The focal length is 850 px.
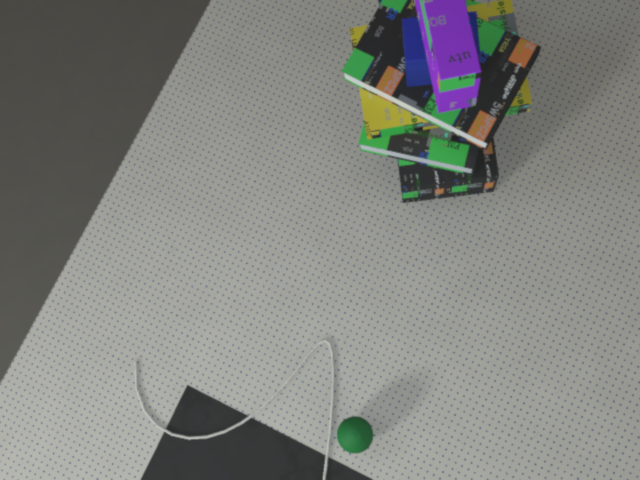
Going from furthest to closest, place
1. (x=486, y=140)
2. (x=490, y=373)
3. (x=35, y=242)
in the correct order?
1. (x=35, y=242)
2. (x=490, y=373)
3. (x=486, y=140)

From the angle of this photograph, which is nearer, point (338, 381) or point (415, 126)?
point (415, 126)

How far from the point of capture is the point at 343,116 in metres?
1.08

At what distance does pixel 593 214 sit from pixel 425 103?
10.66 inches

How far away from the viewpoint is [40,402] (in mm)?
1066

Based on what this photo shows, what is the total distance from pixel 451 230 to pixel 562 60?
0.26 metres

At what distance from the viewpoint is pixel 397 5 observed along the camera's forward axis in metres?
0.94

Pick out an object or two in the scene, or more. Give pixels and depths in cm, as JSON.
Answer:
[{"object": "ball", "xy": [355, 434], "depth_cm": 97.0}]

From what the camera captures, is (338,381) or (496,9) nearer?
(496,9)

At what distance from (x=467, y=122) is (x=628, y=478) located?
448 mm

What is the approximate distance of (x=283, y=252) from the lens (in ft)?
3.49

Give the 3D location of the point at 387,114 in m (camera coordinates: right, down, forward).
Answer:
(0.075, -0.140, 0.941)

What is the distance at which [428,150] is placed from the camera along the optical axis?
37.59 inches

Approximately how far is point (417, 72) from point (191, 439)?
0.52 m

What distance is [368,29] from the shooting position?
93.7 centimetres

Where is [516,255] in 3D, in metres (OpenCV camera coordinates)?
(0.239, 0.019, 1.027)

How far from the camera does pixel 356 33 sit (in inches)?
37.90

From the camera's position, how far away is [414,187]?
0.98 metres
